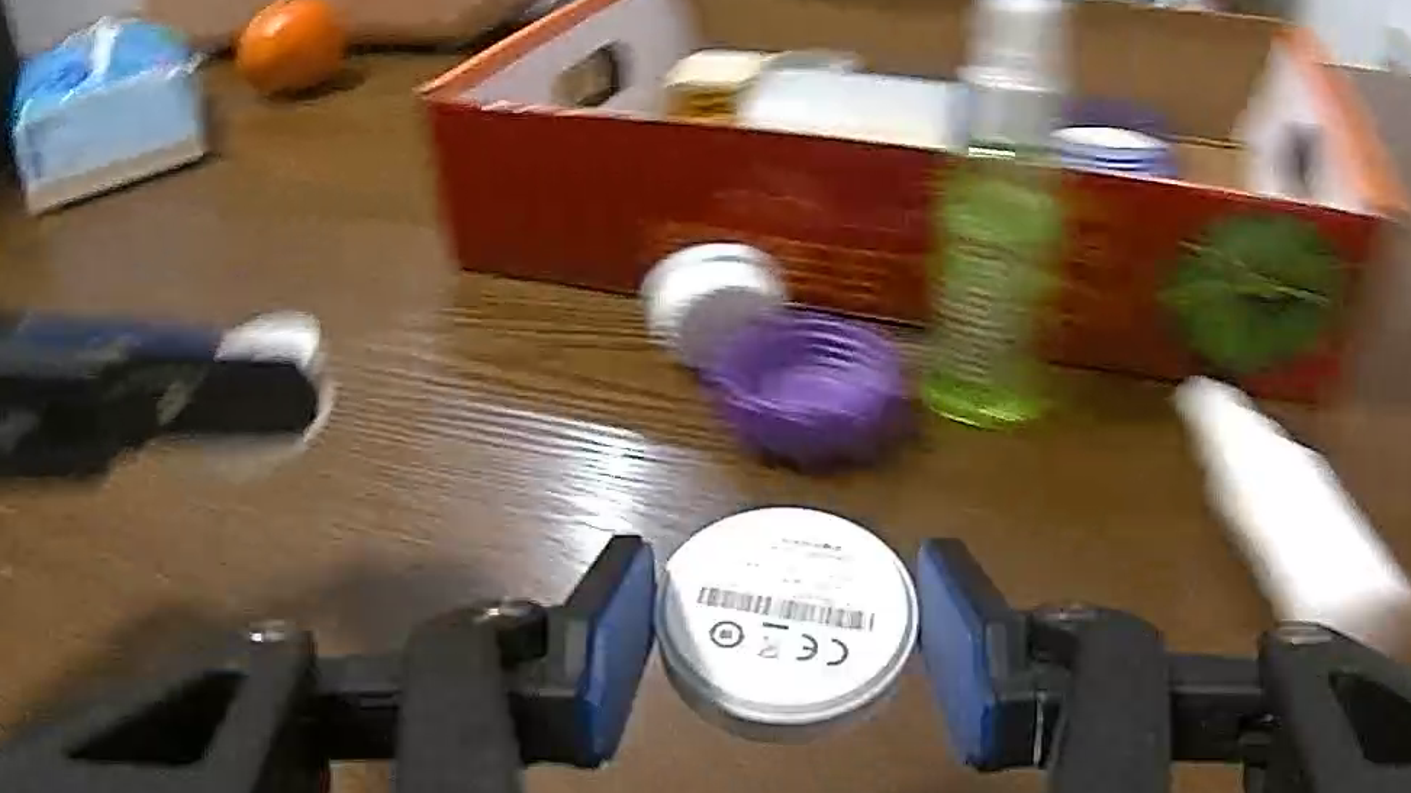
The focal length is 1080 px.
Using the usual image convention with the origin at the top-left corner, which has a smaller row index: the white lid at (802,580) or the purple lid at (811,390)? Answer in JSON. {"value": "the purple lid"}
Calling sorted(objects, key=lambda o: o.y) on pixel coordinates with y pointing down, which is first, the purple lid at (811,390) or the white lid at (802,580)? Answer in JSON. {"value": "the purple lid"}
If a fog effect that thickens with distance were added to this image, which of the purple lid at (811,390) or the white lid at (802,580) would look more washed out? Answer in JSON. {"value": "the purple lid"}
